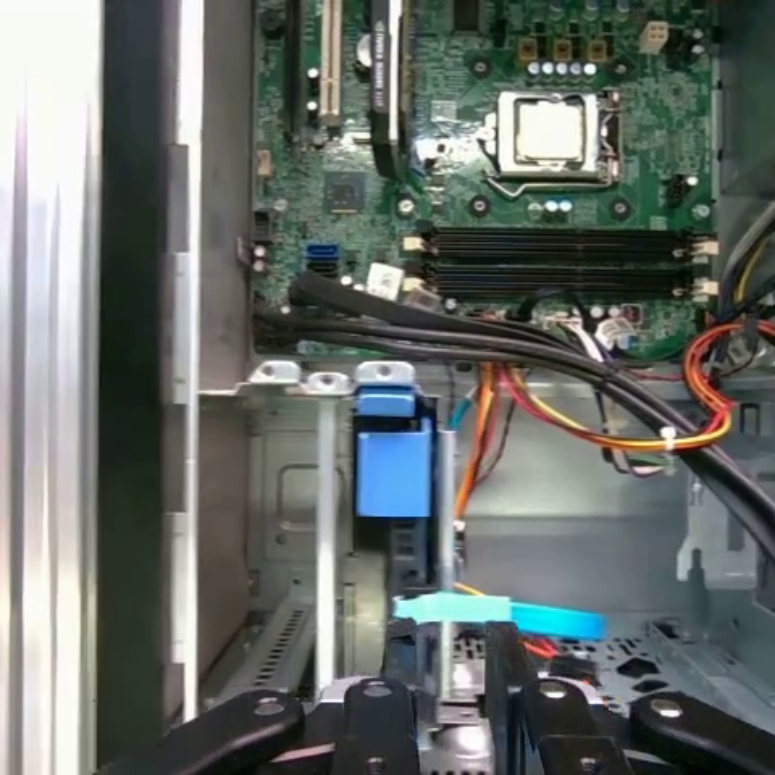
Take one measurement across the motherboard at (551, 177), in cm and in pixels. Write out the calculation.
True span: about 24.3 cm
Edge pixels: (256, 175), (713, 179)
Span in pixels = sqrt((713 - 256)^2 + (179 - 175)^2) = 457 px
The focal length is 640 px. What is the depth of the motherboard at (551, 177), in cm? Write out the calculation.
Depth = focal length * true span / span in pixels = 640 * 24.3 / 457 = 34.0 cm
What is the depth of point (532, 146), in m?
0.334
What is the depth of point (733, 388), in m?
0.307
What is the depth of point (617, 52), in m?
0.339
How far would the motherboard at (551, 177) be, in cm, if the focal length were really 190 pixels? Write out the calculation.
Depth = focal length * true span / span in pixels = 190 * 24.3 / 457 = 10.1 cm
